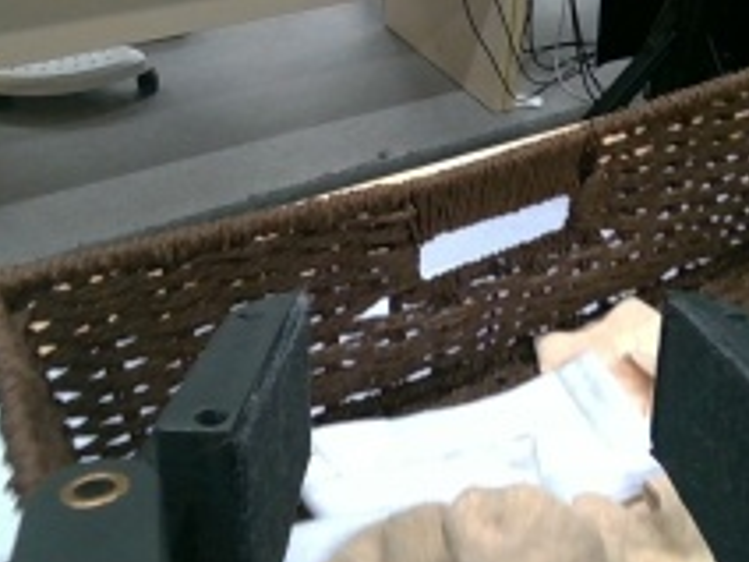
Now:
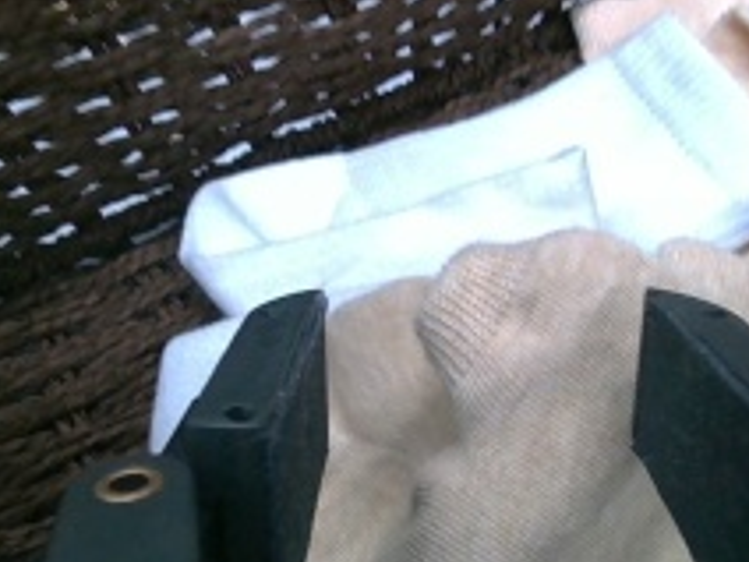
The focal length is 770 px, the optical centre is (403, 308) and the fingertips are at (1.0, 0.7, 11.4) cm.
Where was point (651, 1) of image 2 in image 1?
[583, 338]
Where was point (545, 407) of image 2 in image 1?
out of view
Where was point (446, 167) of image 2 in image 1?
[452, 435]
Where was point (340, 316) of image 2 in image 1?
[393, 522]
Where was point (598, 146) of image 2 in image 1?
[545, 430]
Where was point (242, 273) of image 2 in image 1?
[326, 492]
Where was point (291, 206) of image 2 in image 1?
[354, 452]
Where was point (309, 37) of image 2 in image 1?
[377, 350]
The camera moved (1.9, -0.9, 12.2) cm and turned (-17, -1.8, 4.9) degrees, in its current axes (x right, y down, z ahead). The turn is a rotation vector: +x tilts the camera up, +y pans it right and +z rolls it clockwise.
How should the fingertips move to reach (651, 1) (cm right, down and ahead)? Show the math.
In image 1: (583, 338)
Lens distortion: small
Without the rotation = (583, 338) rotated by (17, 1.8, -4.9) degrees = (608, 87)
Shift in y = 87 - 1 = 86 px
Pixels from centre = 87 - 308 = -221 px
Depth = (focal length × move down - pixels from centre × move ahead) / shift = (770 × (-0.9) - (-221) × 12.2) / 86 = (-693 - (-2696.2)) / 86 = 2003.2 / 86 = 23.3 cm
Right of the camera = (x - centre x) × depth / focal length = (651 - 403) × 23.3 / 770 = 7.5 cm
Down from the camera = (y - centre y) × depth / focal length = (1 - 308) × 23.3 / 770 = -9.3 cm
From the fingertips = (right, down, depth) - fingertips = (7.5, -9.3, 23.3) - (1.0, 0.7, 11.4) = (6.5, -10.0, 11.9) cm
If I closed now, would that point be between the fingertips? no
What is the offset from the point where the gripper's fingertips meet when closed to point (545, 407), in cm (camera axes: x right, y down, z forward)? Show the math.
In image 1: out of view, so can't triangulate
Estimated depth ≈ 11.1 cm
Right of the camera = (x - centre x) × depth / focal length = (545 - 403) × 11.1 / 770 = 2.0 cm
Down from the camera = (y - centre y) × depth / focal length = (407 - 308) × 11.1 / 770 = 1.4 cm
From the fingertips = (right, down, depth) - fingertips = (2.0, 1.4, 11.1) - (1.0, 0.7, 11.4) = (1.0, 0.7, -0.3) cm
If I closed now, would that point be between the fingertips? yes
